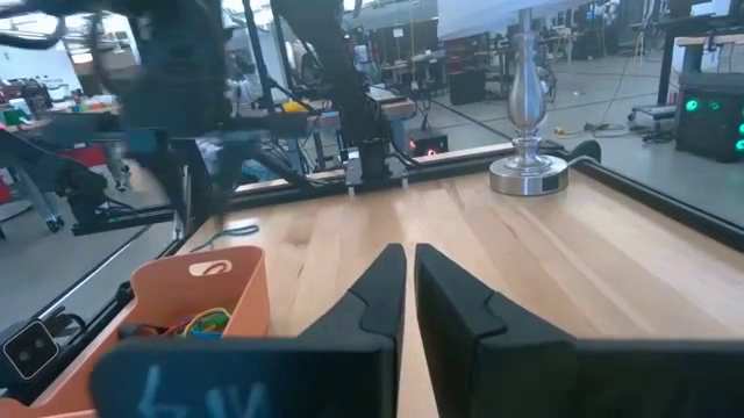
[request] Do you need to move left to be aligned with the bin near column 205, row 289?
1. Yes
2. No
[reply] 1. Yes
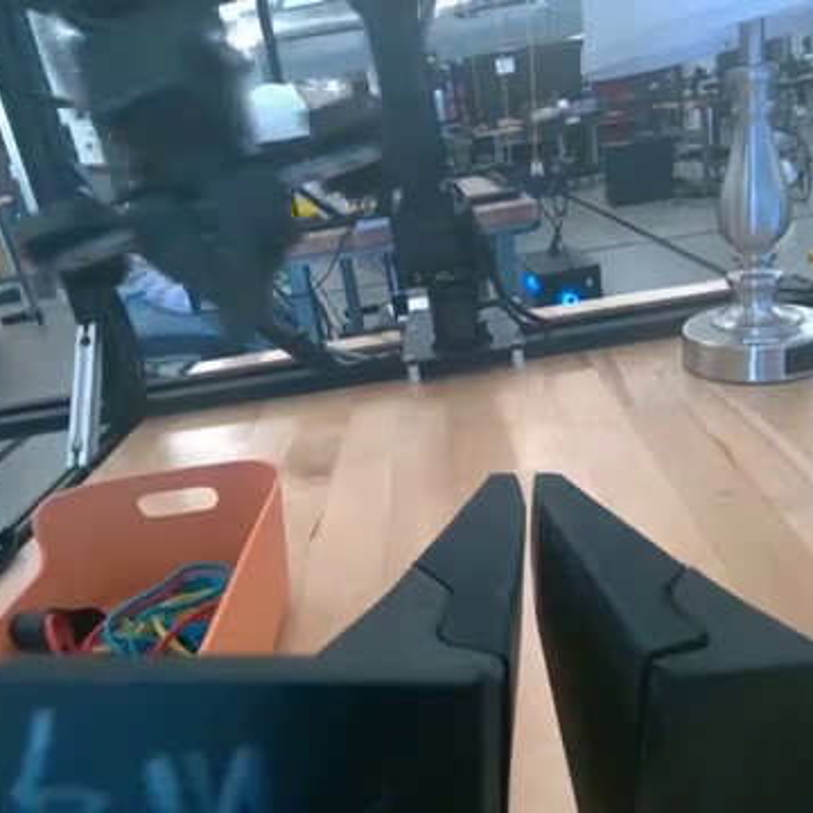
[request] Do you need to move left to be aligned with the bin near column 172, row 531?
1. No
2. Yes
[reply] 2. Yes
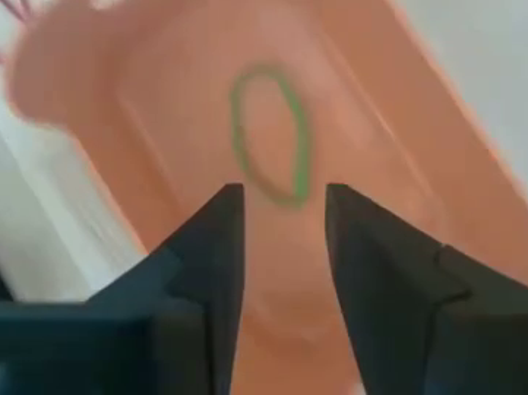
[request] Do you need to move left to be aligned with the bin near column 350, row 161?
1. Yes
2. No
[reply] 2. No
